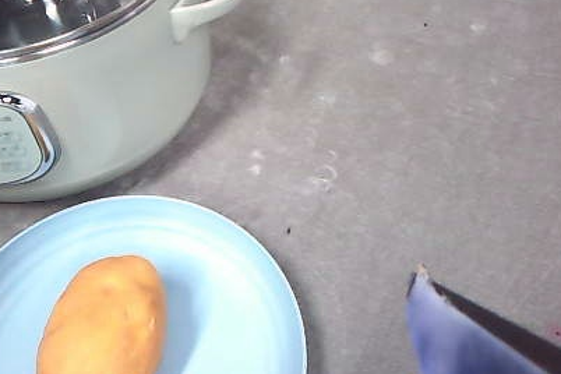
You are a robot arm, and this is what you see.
Distance of the potato at x=102, y=342 from the gripper fingertips, in metres? A rough figure will do. Tell me briefly.
Looks like 0.19 m.

Operator check: the plate at x=251, y=311 left or right of TCP? Tell me briefly.
For the plate at x=251, y=311, it's right.

Tell me whether the hand should shift up or down, as the wrist camera sees it, to point at the plate at x=251, y=311. Answer in a sentence.
It has to go down to point at the plate at x=251, y=311.

Forward distance along the tool axis, fingertips to the plate at x=251, y=311, in metres? A rough figure will do. Tell me briefly.
0.20 m along the approach axis.

